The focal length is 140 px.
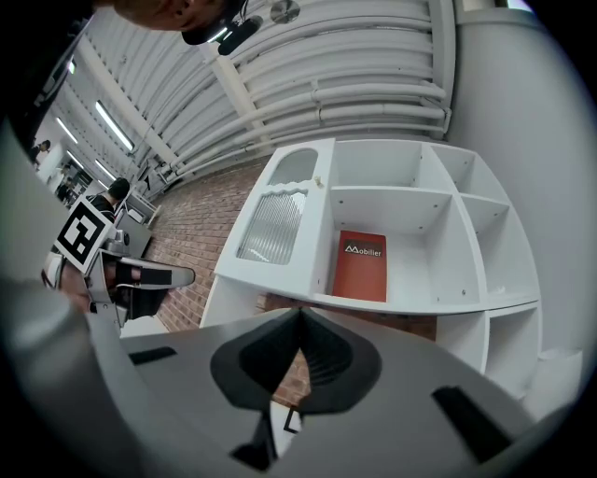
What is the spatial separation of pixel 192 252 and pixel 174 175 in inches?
86.81

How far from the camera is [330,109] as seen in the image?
0.88 metres

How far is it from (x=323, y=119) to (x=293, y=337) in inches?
53.65

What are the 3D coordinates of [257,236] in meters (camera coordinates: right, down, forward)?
(-0.127, -0.004, 0.403)

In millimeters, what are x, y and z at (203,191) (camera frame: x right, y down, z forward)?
(-1227, -584, 1530)

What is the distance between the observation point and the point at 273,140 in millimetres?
1235

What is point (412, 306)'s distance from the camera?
0.22m

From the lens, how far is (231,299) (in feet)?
1.42

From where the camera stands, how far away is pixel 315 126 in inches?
42.22

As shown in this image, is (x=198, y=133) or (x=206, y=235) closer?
(x=206, y=235)

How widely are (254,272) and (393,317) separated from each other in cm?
53.0

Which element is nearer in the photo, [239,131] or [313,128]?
[313,128]

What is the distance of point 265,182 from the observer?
520 mm

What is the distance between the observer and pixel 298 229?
360mm

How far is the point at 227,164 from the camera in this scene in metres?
1.72

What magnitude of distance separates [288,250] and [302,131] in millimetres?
1309

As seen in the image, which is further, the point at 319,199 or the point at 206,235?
the point at 206,235

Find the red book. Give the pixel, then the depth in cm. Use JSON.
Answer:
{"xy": [361, 266], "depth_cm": 44.3}
